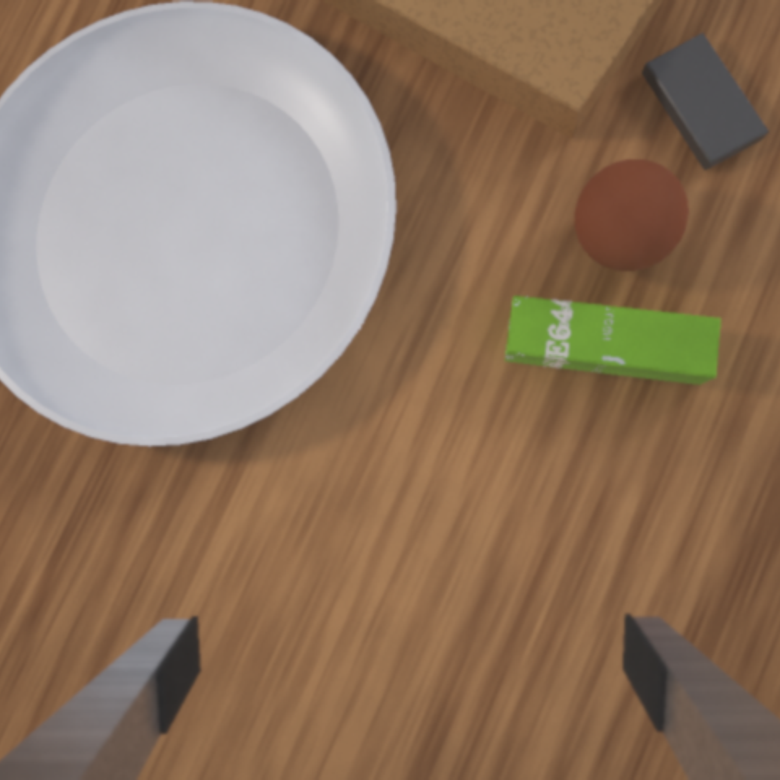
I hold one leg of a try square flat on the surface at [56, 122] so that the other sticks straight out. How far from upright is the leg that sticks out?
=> ~27°
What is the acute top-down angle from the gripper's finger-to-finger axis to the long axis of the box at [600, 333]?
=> ~8°
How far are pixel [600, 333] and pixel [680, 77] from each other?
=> ~11.9 cm
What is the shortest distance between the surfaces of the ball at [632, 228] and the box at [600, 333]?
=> ~1.5 cm
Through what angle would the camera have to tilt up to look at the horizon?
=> ~79°
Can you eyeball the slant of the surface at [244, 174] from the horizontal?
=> ~0°
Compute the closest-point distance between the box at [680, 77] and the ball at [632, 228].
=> ~2.6 cm
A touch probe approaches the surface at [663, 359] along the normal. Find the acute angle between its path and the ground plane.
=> ~89°
